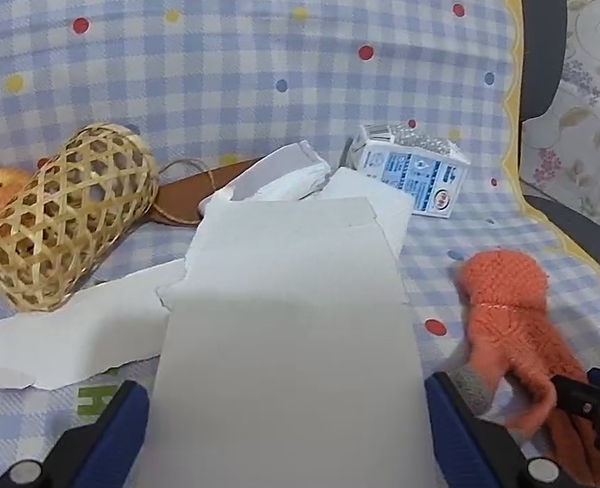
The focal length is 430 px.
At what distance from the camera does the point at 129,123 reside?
0.315 meters

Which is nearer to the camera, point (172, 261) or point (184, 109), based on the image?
point (172, 261)

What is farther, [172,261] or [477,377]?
[172,261]

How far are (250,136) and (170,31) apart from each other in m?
0.117

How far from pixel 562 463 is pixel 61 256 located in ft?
0.987

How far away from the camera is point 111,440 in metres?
0.081

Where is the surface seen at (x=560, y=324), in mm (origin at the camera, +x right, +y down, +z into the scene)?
(200, 58, 282)

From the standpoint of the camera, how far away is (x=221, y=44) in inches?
12.34

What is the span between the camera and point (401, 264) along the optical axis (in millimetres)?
313

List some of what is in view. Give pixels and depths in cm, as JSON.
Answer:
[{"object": "flat white card", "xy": [284, 406], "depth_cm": 11.7}]

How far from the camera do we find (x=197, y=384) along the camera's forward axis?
0.121 m

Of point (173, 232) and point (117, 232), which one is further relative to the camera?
point (173, 232)

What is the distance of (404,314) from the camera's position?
14.2 centimetres

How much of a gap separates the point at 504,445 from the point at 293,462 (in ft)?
0.183

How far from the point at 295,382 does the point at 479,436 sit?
0.191ft

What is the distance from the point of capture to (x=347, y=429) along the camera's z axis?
11.2 cm

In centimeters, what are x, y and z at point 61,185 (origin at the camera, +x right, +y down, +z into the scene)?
(-14.9, -3.9, 23.9)

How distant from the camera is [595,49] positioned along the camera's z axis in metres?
0.470
